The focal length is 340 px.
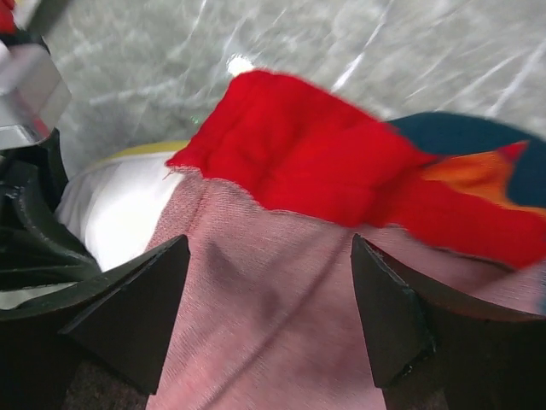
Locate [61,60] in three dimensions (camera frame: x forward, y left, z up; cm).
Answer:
(29.1, 19.2, 12.5)

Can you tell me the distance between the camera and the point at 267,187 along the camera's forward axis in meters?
0.183

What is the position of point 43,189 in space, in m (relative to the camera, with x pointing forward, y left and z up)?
(0.197, 0.140, 0.008)

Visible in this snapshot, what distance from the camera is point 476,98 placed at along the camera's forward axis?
0.732ft

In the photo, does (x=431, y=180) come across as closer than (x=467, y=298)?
No

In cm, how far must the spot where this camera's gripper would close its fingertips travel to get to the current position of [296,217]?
3.6

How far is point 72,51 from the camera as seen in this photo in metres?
0.288

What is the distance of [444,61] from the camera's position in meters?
0.226

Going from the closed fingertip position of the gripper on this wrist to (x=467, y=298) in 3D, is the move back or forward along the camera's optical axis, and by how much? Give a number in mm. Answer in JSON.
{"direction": "back", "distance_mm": 68}

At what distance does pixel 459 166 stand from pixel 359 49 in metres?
0.107

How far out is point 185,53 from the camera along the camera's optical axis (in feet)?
0.872

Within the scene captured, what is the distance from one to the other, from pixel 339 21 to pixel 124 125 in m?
0.190

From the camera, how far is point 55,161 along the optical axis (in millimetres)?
196

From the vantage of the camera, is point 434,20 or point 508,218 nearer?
point 508,218

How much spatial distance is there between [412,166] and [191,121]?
0.172 metres

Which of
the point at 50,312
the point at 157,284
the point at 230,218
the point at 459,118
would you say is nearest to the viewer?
the point at 50,312

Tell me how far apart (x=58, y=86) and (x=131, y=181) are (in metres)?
0.062

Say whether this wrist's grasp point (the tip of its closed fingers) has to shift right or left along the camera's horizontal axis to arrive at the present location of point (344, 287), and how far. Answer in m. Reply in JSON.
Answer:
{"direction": "right", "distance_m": 0.040}

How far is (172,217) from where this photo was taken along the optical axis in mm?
182

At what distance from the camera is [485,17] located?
219 mm

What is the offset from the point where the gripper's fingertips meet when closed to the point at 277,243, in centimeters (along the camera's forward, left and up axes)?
(3.1, -0.4, -0.3)

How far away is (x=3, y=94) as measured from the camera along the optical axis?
4.68 inches

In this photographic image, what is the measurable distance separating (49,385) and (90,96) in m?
0.283

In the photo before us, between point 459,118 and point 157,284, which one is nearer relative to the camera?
point 157,284

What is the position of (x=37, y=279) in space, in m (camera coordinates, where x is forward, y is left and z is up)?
(0.222, 0.163, -0.051)

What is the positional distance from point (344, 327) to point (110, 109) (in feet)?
0.832

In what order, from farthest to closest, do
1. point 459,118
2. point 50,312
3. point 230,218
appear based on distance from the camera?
point 459,118 → point 230,218 → point 50,312
